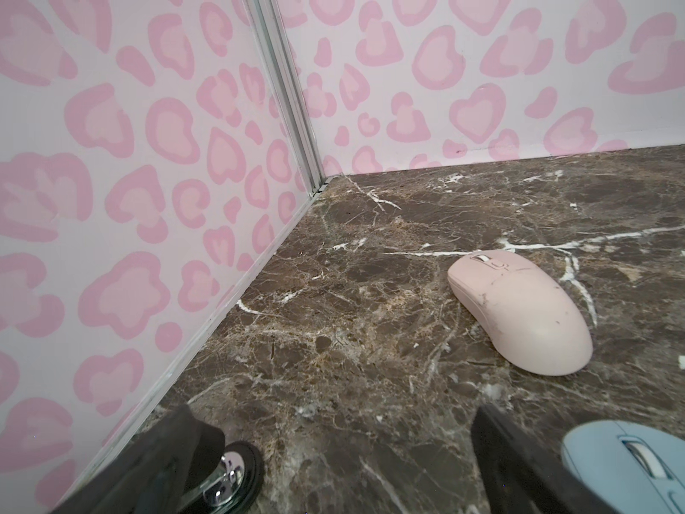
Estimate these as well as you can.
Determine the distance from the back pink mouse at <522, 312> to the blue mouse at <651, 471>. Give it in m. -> Best guess: 0.087 m.
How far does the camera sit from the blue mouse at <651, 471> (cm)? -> Around 13.0 cm.
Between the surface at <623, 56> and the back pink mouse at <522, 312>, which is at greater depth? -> That would be the surface at <623, 56>.
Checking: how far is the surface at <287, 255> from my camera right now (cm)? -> Roughly 37.7 cm.
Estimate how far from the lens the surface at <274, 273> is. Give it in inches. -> Looks like 14.1 in.
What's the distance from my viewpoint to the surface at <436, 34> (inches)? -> The camera is 15.4 in from the surface at <436, 34>.
